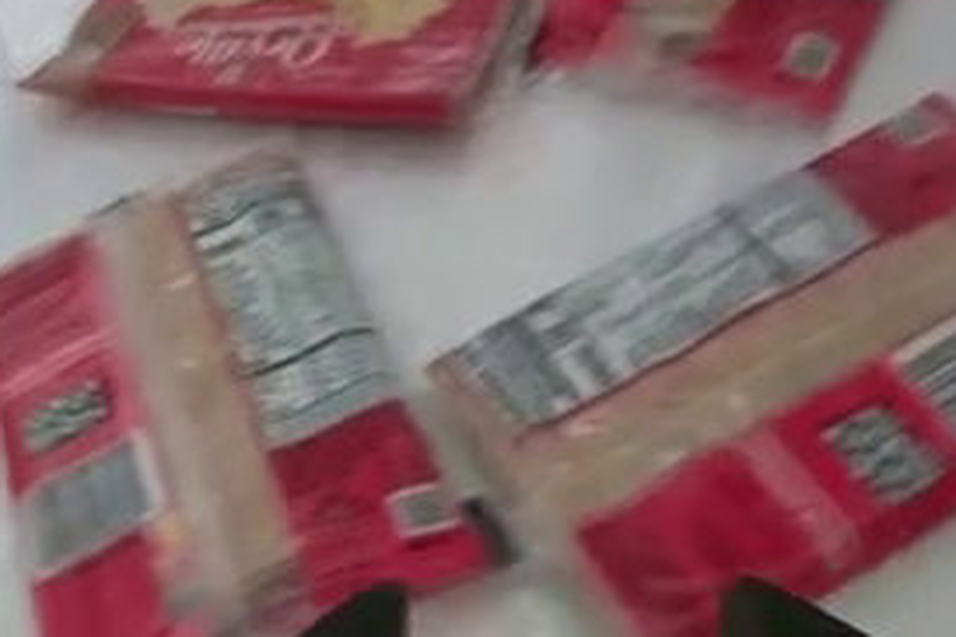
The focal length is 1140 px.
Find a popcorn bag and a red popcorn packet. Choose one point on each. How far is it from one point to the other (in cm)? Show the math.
Popcorn bag: pixel (225, 477), depth ~ 27.3 cm
Red popcorn packet: pixel (761, 400), depth ~ 26.0 cm
Offset in the image plane ~ 12.7 cm
Depth offset = 27.3 - 26.0 = 1.3 cm
Straight-line distance = sqrt(offset in the image plane**2 + depth offset**2) = sqrt(12.7**2 + 1.3**2) = 12.8 cm
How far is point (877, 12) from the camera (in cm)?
33.7
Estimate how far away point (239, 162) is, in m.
0.351
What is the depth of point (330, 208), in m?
0.341
